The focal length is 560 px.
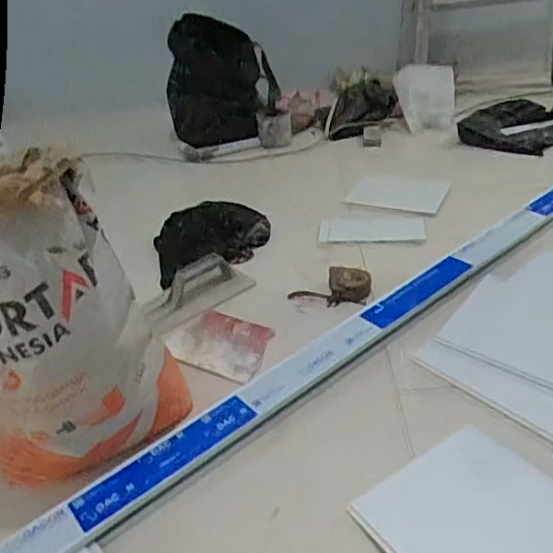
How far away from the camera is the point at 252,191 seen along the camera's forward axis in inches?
59.56

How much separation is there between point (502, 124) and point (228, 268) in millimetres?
939

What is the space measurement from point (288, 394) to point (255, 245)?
434mm

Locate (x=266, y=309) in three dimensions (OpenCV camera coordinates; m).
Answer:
(-0.017, 0.057, 0.987)

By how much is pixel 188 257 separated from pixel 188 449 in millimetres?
490

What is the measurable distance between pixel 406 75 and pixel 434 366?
109.1 centimetres

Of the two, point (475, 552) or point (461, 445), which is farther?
point (461, 445)

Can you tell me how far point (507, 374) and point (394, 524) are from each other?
0.966 feet

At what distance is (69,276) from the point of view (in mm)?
563

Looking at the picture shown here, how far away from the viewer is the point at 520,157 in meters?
1.42

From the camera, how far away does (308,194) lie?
1.50m

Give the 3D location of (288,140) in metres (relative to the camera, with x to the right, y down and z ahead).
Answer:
(0.035, -0.379, 1.569)

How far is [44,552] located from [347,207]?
867mm

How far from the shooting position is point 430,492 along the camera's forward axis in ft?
2.07

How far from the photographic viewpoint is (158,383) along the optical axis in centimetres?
74.0

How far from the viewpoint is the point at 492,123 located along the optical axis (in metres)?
1.53

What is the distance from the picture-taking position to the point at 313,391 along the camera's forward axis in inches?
31.12

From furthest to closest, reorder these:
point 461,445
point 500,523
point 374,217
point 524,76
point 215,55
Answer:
point 524,76, point 215,55, point 374,217, point 461,445, point 500,523

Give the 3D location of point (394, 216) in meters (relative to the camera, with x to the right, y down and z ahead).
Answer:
(0.256, -0.132, 1.224)

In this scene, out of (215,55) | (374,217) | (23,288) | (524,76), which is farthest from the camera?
(524,76)

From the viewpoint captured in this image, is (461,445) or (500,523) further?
(461,445)

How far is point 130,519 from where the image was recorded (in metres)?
0.63
